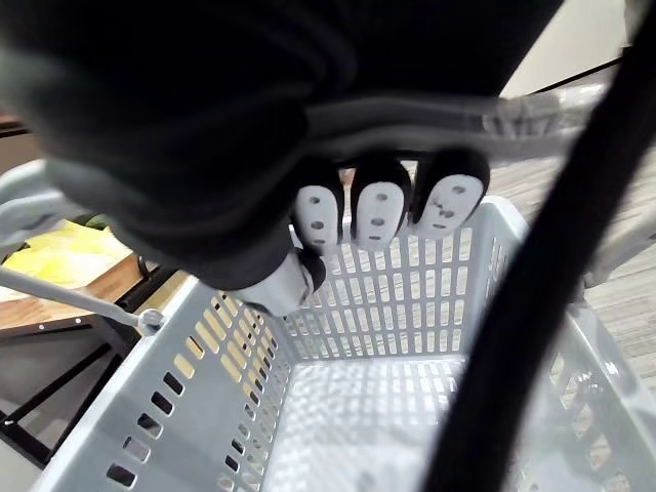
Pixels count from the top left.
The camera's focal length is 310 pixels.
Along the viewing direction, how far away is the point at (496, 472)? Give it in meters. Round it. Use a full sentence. Along the camera's viewing axis, the point at (496, 472) is 0.09 meters out.
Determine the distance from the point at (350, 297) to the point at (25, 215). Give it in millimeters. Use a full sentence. A straight line from the point at (350, 297) to the point at (25, 215) would be 270 millimeters long.
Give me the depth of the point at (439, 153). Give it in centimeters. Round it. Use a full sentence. Measured from the camera, the point at (439, 153) is 8 centimeters away.
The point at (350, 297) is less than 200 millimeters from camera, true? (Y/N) N
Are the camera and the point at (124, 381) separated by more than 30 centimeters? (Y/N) N
